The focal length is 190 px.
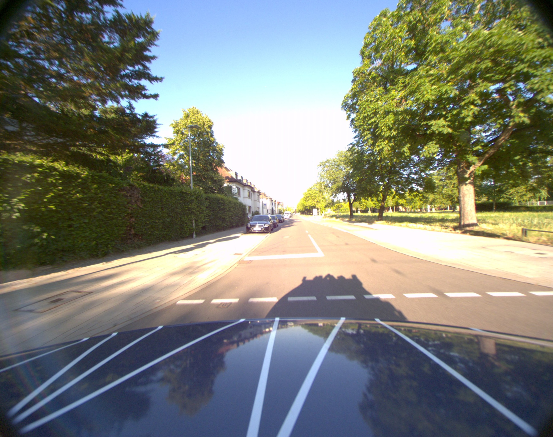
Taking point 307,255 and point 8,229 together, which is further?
point 307,255

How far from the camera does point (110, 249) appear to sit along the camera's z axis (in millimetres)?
6738

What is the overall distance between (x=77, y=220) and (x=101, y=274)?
175cm

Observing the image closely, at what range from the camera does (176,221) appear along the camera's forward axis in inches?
411

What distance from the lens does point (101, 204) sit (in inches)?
244

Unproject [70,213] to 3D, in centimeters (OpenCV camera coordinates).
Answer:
(-575, -21, 540)

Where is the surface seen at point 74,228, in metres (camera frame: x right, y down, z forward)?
(-5.81, 0.24, 5.56)

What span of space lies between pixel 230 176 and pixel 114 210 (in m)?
26.4

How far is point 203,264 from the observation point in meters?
6.79

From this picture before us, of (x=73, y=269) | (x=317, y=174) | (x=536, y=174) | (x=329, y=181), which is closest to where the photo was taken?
(x=73, y=269)

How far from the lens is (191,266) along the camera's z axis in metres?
6.43

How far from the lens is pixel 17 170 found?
4.38m

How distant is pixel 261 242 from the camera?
38.7 feet

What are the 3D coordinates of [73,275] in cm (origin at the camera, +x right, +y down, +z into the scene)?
(-572, 153, 543)

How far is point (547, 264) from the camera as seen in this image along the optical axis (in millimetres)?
4800

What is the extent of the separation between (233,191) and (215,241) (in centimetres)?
2092

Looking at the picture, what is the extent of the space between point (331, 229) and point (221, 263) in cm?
1136

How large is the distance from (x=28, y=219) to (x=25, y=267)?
118 cm

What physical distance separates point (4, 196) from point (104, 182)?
228 centimetres

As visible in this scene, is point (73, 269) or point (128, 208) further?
point (128, 208)

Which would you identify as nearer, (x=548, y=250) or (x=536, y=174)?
(x=548, y=250)

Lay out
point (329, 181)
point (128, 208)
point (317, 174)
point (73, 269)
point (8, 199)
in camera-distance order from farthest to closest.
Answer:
point (317, 174) → point (329, 181) → point (128, 208) → point (73, 269) → point (8, 199)

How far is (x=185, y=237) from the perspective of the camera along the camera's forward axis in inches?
448
